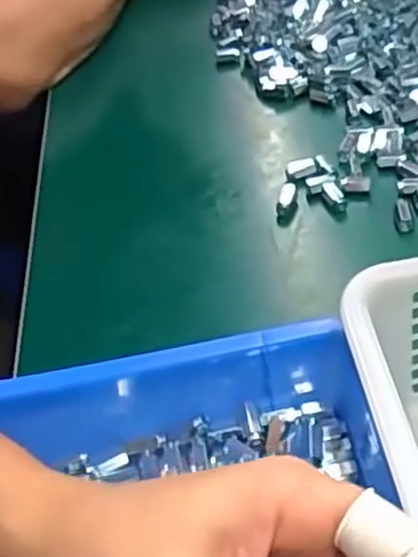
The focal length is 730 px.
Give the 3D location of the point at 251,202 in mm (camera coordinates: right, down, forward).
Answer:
(32, -56, 529)

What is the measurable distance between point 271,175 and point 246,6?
23.4cm

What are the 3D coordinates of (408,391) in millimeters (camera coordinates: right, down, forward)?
(108, 61, 386)

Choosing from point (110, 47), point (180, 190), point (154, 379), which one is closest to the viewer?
point (154, 379)

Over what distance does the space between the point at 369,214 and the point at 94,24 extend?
338mm

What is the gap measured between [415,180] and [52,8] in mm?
346

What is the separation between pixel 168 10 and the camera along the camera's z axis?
737 millimetres

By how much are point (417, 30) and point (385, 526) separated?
0.541 metres

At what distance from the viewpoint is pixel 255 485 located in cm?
21.3

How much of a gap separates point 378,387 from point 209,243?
18.7 cm

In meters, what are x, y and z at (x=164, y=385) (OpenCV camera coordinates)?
(-0.021, 0.053, 0.364)

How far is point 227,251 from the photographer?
500mm

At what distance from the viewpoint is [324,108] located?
23.37 inches

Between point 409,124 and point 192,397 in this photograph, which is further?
point 409,124

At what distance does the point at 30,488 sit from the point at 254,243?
0.969 feet

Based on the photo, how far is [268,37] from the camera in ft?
2.092

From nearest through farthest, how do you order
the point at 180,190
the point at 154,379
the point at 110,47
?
1. the point at 154,379
2. the point at 180,190
3. the point at 110,47

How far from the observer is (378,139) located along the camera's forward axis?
0.549 metres

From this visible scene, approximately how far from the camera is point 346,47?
2.045ft

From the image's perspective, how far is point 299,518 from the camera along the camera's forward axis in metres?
0.208

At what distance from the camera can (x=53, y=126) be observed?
0.620 metres
